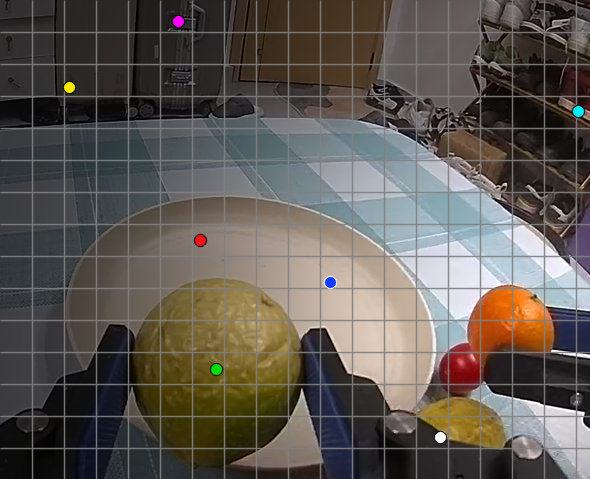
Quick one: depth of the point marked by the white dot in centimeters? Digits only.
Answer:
7.9
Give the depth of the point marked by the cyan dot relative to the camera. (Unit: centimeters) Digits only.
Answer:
128.1
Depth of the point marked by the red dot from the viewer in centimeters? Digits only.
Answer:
28.5
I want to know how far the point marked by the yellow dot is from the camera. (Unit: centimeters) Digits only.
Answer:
138.2
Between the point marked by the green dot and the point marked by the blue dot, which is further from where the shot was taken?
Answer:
point marked by the blue dot
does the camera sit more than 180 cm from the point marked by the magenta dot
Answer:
Nope
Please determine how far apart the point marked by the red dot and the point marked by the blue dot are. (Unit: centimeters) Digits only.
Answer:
8.9
